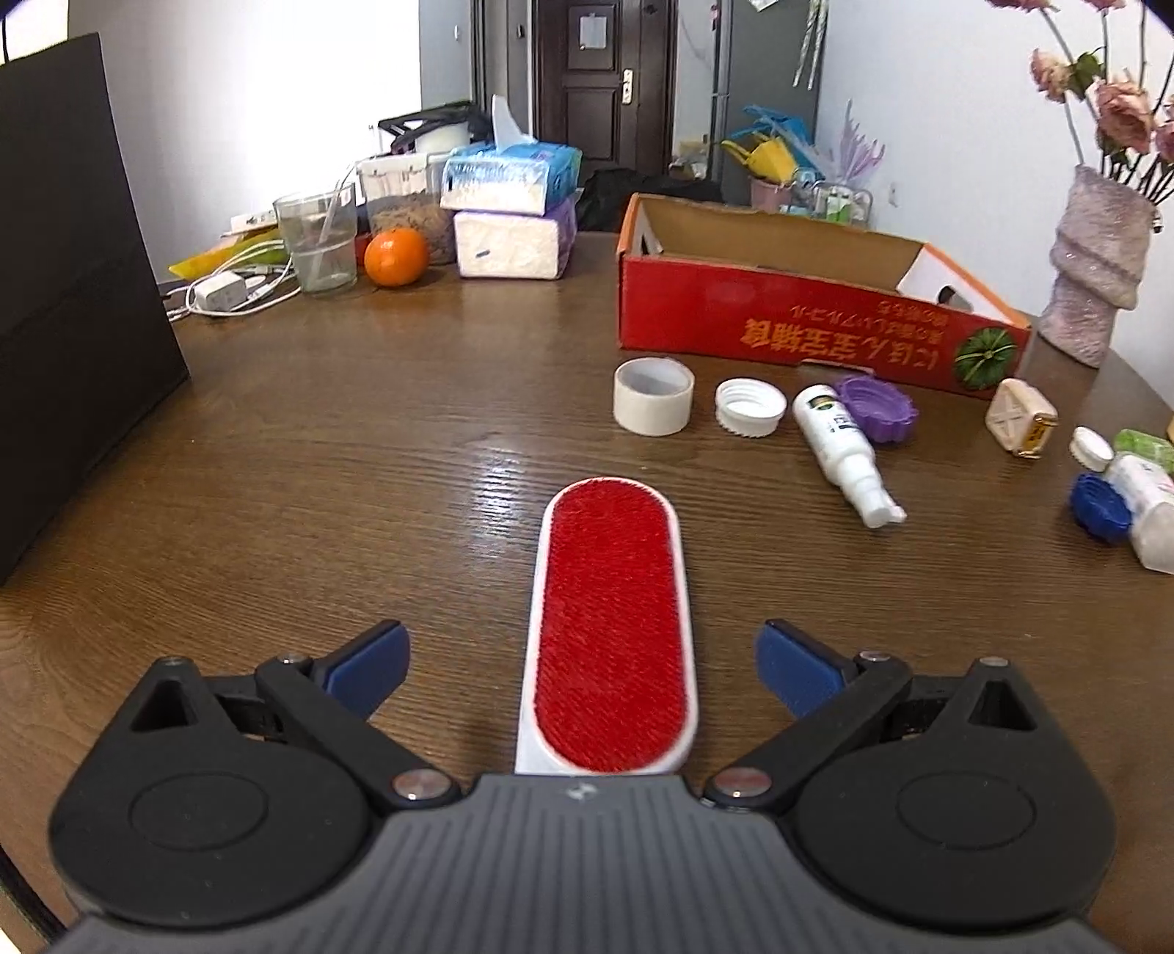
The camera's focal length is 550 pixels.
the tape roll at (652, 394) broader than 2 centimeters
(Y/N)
Y
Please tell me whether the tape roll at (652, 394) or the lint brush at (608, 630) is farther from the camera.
tape roll
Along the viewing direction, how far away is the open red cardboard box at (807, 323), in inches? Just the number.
13.4
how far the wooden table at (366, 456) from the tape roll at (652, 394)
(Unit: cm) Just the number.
16.8
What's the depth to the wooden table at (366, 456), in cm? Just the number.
28.8
